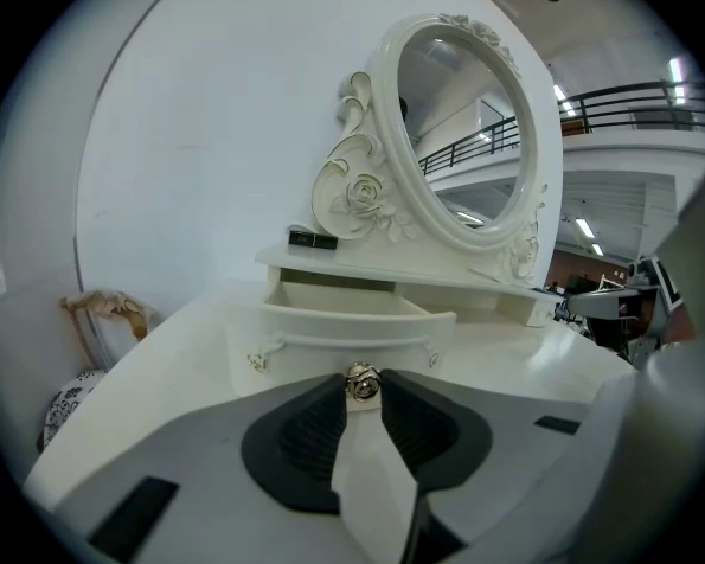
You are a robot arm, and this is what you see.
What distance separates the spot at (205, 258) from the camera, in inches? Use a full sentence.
Looking through the camera, the spot at (205, 258) is about 11.0 inches away.
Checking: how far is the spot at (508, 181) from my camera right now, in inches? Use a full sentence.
From the viewpoint of this photo, the spot at (508, 181) is 89.8 inches away.
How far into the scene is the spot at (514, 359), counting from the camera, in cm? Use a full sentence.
In this image, the depth of the spot at (514, 359) is roughly 20.9 centimeters.
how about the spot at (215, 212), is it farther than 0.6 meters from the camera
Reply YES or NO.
NO.
